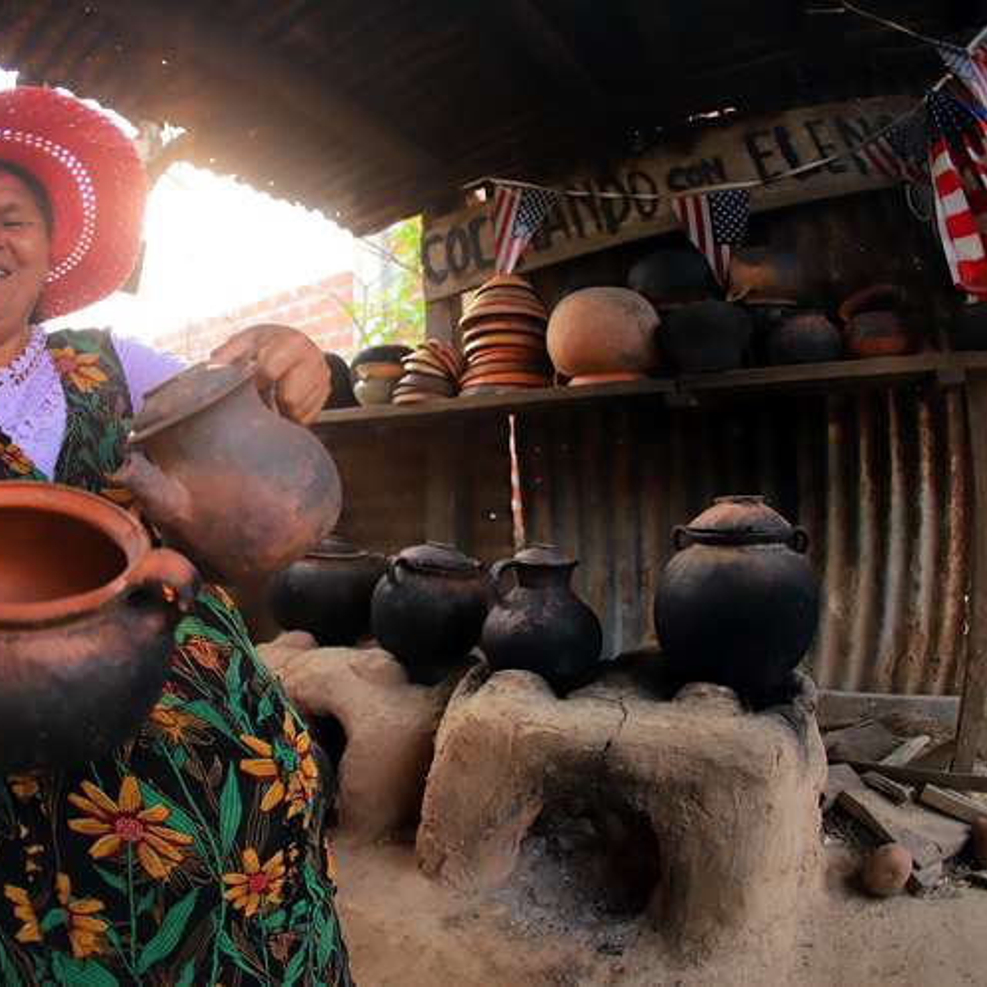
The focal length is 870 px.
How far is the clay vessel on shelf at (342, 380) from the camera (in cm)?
463.5
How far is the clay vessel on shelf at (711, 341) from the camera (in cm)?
329.9
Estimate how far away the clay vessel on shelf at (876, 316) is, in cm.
315.4
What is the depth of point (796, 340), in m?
3.215
